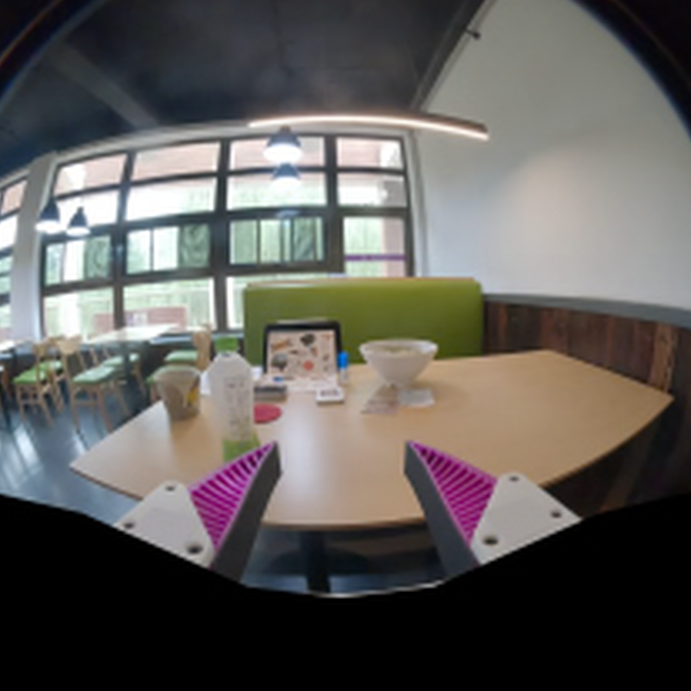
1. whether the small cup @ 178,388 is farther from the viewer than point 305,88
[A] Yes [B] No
B
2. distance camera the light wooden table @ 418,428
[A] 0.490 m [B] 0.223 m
A
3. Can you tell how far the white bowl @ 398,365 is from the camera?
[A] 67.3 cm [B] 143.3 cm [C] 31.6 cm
A
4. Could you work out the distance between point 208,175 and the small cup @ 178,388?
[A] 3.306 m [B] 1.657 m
A
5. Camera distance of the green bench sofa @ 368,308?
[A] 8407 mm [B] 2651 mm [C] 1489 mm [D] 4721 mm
C
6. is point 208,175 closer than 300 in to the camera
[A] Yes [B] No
A
